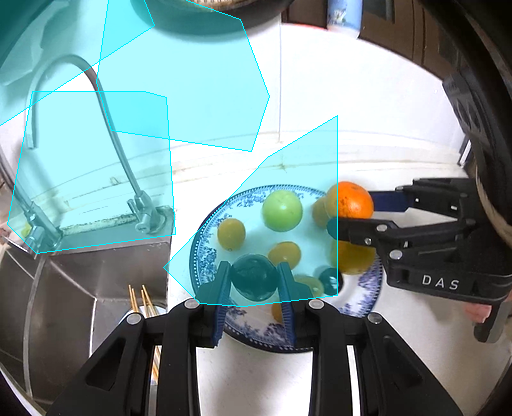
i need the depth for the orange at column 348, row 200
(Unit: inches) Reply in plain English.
Looking through the camera, the orange at column 348, row 200 is about 5.2 inches away.
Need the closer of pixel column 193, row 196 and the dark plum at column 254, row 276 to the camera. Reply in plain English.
Comparing pixel column 193, row 196 with the dark plum at column 254, row 276, the nearer to the camera is the dark plum at column 254, row 276.
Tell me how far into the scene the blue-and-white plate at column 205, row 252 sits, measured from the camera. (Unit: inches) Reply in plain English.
The camera is separated from the blue-and-white plate at column 205, row 252 by 8.3 inches.
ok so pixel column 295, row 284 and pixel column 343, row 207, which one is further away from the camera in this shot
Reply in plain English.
For pixel column 295, row 284 versus pixel column 343, row 207, the deeper object is pixel column 343, row 207.
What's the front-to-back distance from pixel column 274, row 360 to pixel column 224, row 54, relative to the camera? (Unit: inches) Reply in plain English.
Compared with pixel column 274, row 360, pixel column 224, row 54 is farther from the lens by 2.3 inches.
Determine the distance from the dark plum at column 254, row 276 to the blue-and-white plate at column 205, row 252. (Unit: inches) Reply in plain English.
Between the dark plum at column 254, row 276 and the blue-and-white plate at column 205, row 252, the distance is 4.5 inches.
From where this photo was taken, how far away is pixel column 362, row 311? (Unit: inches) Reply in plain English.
The camera's distance to pixel column 362, row 311 comes out to 6.1 inches.
